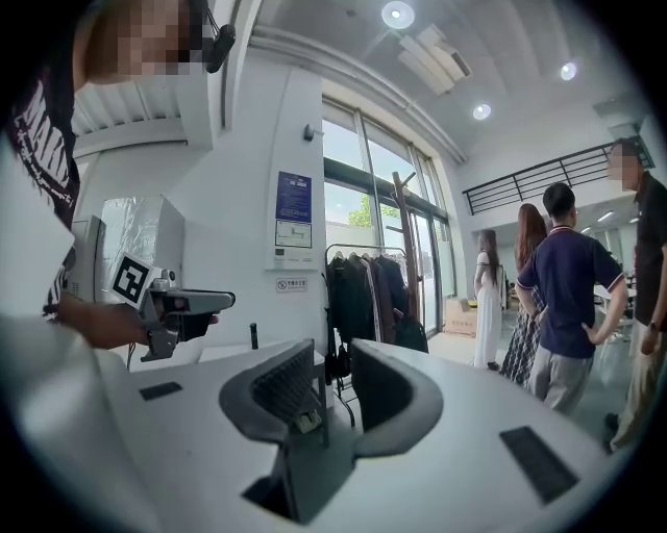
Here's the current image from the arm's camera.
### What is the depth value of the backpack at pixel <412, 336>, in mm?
538 mm.

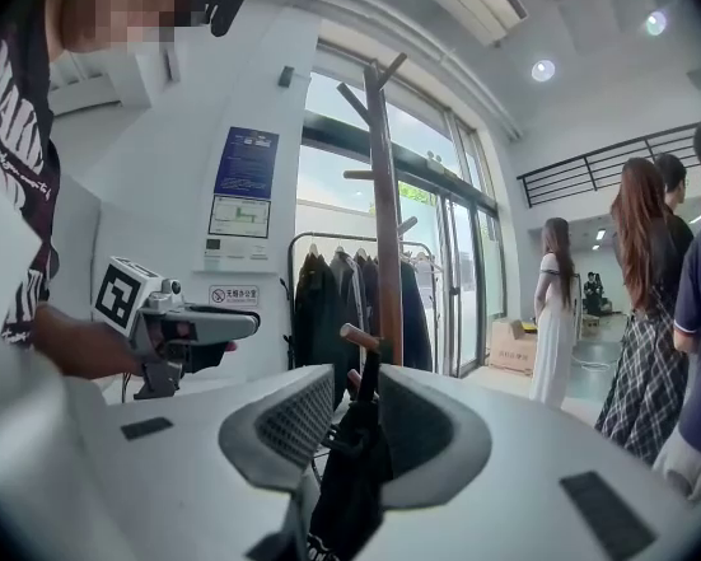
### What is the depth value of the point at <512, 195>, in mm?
2788 mm.

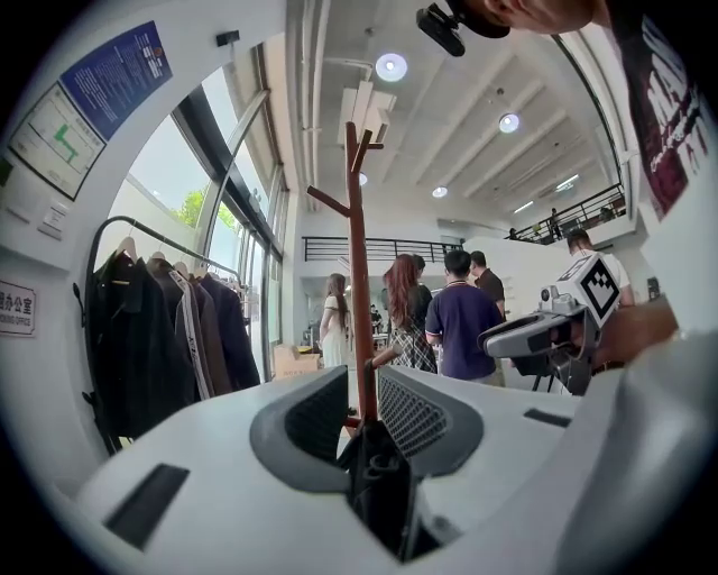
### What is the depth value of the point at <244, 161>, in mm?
1698 mm.

